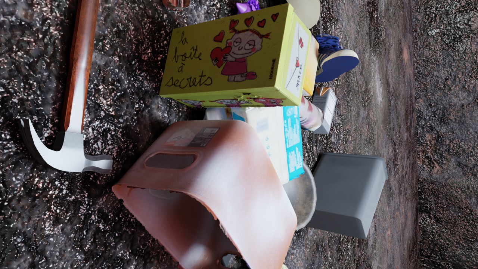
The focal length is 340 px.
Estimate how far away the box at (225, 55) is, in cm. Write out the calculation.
Edge pixels: (166, 57), (307, 57)
Physical span ≈ 21.3 cm
Apparent span = 307 − 166 = 141 px
Distance from the camera = focal length × physical span ÷ apparent span = 340 × 21.3 ÷ 141 = 51.4 cm
